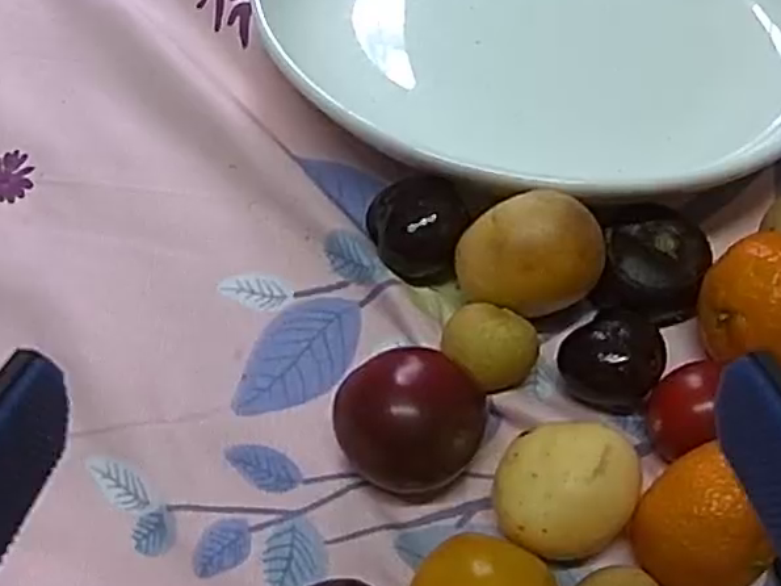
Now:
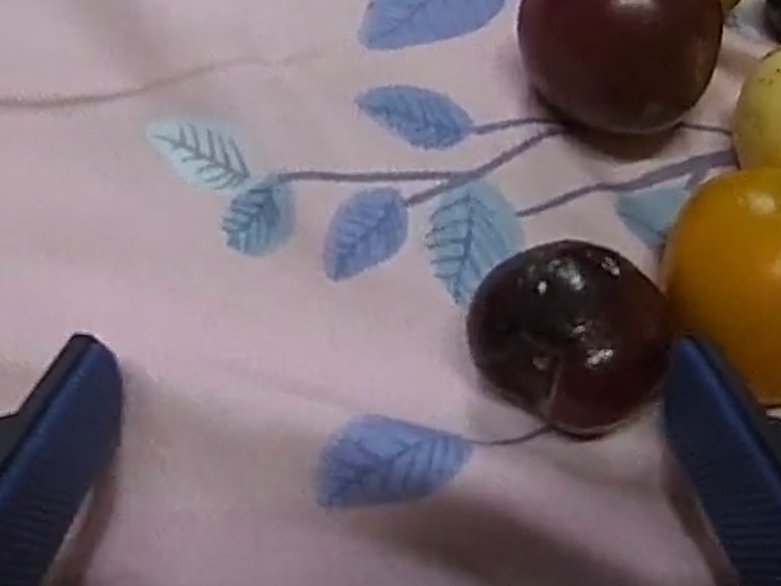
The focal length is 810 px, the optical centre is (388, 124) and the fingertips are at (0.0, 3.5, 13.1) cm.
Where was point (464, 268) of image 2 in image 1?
[285, 577]
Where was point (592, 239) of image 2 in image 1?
[361, 575]
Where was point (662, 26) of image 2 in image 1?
[423, 428]
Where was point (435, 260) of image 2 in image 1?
[266, 570]
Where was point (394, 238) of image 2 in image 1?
[240, 553]
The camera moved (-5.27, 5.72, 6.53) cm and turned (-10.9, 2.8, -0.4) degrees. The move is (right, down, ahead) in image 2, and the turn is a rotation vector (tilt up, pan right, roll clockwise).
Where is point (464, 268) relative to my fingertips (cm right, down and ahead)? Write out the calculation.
Same point in image 1: (285, 577)
Lens distortion: too large to triangulate
Estimated depth ≈ 14.2 cm
Right of the camera = (x - centre x) · depth / focal length = (464 - 388) · 14.2 / 810 = 1.3 cm
Down from the camera = (y - centre y) · depth / focal length = (268 - 124) · 14.2 / 810 = 2.5 cm
Offset = (right, down, depth) - fingertips = (1.3, 2.5, 14.2) - (0.0, 3.5, 13.1) = (1.3, -1.0, 1.1) cm
Between the fingers? maybe
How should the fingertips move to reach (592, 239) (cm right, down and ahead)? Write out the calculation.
Same point in image 1: (361, 575)
Lens distortion: noticeable, but triangulation still works here
With the camera's turn undone = (361, 575) rotated by (10.9, -2.8, 0.4) degrees = (323, 391)
Disparity in x = 323 - 592 = -269 px
Pixels from centre = 323 - 388 = -65 px
Depth = (focal length · move right - pixels from centre · move ahead) / disparity = (810 · (-5.27) - (-65) · 6.53) / (-269) = (-4268.7 - (-424.45)) / (-269) = -3844.25 / (-269) = 14.3 cm
Right of the camera = (x - centre x) · depth / focal length = (592 - 388) · 14.3 / 810 = 3.6 cm
Down from the camera = (y - centre y) · depth / focal length = (239 - 124) · 14.3 / 810 = 2.0 cm
Offset = (right, down, depth) - fingertips = (3.6, 2.0, 14.3) - (0.0, 3.5, 13.1) = (3.6, -1.5, 1.2) cm
Between the fingers? no
